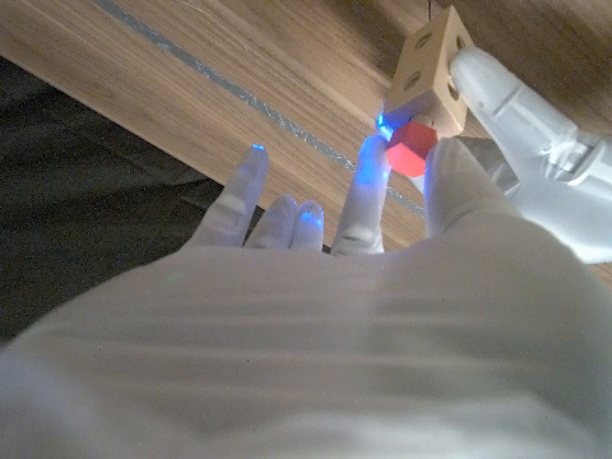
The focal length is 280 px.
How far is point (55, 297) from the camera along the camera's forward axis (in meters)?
0.448

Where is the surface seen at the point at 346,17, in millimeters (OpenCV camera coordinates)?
(34, -165, 244)

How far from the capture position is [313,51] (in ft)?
0.920

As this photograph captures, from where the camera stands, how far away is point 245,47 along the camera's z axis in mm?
306

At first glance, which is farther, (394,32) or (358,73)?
(358,73)

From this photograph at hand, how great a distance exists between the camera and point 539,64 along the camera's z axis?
0.216 meters

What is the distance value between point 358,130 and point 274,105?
0.108 meters

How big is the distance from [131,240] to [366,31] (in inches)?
18.95

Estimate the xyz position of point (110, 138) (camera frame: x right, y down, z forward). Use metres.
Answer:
(-0.358, -0.153, 0.539)

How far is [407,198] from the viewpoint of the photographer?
400 mm

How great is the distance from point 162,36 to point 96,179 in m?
0.303

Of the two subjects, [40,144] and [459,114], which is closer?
[459,114]

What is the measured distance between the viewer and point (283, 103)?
1.142 feet

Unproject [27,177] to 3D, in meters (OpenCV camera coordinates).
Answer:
(-0.456, -0.077, 0.486)

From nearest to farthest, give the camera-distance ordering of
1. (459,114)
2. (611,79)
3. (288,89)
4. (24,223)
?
(459,114) < (611,79) < (288,89) < (24,223)

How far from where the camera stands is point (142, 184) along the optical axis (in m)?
0.545

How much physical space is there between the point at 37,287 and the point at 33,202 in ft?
0.432

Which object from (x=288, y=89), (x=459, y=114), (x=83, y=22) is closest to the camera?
(x=459, y=114)

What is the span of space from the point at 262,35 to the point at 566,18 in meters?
0.244

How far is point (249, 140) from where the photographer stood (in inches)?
17.02

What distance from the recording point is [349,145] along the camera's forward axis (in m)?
0.362

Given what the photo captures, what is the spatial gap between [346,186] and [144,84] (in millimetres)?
319

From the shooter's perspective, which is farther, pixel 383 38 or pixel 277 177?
pixel 277 177
